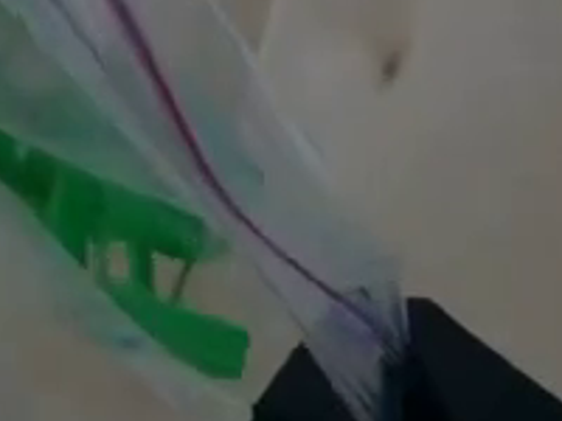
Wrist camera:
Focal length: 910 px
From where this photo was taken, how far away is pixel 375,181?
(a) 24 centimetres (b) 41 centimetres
(a) 24 centimetres

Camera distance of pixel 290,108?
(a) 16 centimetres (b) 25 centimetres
(b) 25 centimetres

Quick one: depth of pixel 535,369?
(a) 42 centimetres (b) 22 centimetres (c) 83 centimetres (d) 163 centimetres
(b) 22 centimetres

